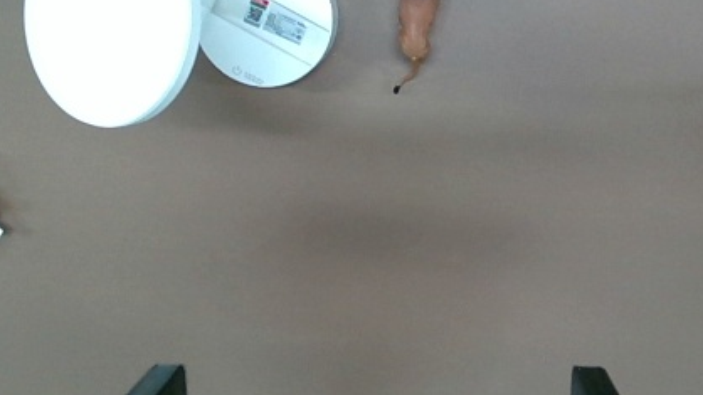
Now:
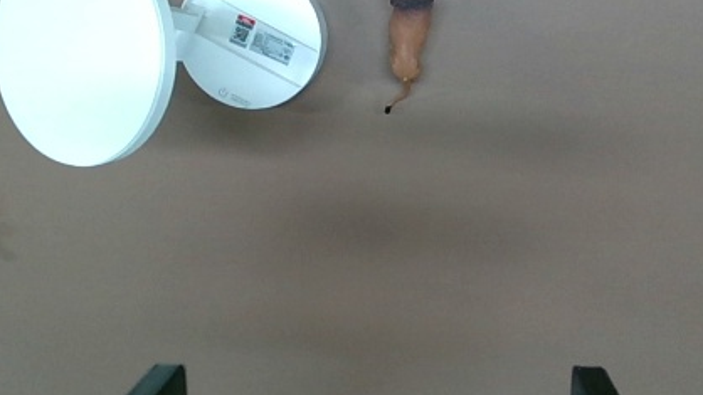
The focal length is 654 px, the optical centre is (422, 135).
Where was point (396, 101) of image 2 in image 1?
[404, 81]
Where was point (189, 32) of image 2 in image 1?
[207, 9]
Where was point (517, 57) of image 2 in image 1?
[522, 39]
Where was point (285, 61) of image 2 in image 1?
[297, 40]
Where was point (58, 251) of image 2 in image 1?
[73, 226]
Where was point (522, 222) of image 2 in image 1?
[526, 201]
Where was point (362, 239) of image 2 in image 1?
[370, 216]
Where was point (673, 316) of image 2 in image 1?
[673, 294]
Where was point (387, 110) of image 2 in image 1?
[396, 90]
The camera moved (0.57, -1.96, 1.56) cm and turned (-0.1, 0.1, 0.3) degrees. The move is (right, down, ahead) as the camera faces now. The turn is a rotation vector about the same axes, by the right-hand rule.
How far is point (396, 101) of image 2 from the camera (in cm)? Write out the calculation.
Match in image 1: (404, 81)
Lens distortion: small
Corrected for the turn = (404, 81) rotated by (0.1, -0.1, -0.3) degrees = (403, 80)
Parallax in y = 80 - 101 = -21 px
Pixels from centre = 80 - 135 = -55 px
Depth = (focal length * move down - pixels from centre * move ahead) / parallax = (654 * (-1.96) - (-55) * 1.56) / (-21) = (-1281.84 - (-85.8)) / (-21) = -1196.04 / (-21) = 57.0 cm
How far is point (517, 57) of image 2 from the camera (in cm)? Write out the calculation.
Match in image 1: (522, 39)
Lens distortion: small
Corrected for the turn = (522, 39) rotated by (0.1, -0.1, -0.3) degrees = (520, 37)
Parallax in y = 37 - 57 = -20 px
Pixels from centre = 37 - 135 = -98 px
Depth = (focal length * move down - pixels from centre * move ahead) / parallax = (654 * (-1.96) - (-98) * 1.56) / (-20) = (-1281.84 - (-152.88)) / (-20) = -1128.96 / (-20) = 56.4 cm
